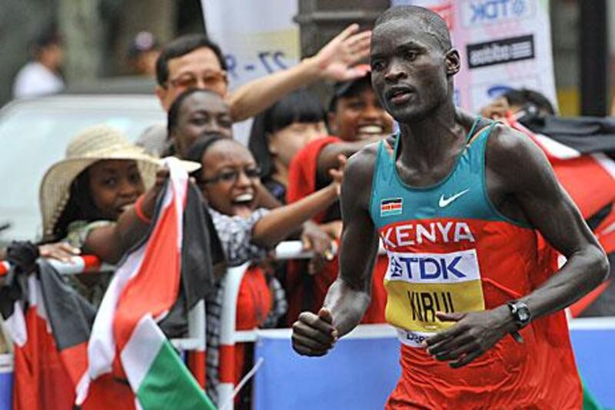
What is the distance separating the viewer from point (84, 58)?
48.2 metres

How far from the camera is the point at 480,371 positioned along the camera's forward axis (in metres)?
11.9

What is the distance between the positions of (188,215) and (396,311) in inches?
91.4

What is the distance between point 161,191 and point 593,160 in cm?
204

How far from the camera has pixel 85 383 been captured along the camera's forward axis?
14102 millimetres

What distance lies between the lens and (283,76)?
16859 mm

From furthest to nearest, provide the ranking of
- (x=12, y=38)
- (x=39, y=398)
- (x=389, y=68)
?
(x=12, y=38) > (x=39, y=398) > (x=389, y=68)

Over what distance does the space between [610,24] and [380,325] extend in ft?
80.7

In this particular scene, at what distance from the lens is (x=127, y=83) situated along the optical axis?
27469mm

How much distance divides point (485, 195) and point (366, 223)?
905 mm

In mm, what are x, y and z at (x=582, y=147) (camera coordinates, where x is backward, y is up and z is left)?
(-15375, 234, -1114)

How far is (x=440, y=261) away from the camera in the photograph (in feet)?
38.8

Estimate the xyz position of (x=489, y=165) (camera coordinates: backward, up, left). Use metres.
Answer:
(-11.70, 0.12, -0.56)

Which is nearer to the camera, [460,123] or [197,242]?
[460,123]

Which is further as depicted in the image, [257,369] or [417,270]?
[257,369]

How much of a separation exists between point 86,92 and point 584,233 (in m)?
14.0

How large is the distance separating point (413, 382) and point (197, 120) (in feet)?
15.6

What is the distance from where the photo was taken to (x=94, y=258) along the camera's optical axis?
48.0 feet

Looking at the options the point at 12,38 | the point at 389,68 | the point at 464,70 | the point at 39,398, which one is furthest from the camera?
the point at 12,38

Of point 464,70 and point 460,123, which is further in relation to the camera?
point 464,70

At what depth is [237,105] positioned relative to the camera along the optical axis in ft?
57.2

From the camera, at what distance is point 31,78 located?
3987 centimetres

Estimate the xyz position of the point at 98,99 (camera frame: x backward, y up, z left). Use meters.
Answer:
(-24.23, 0.67, 1.33)
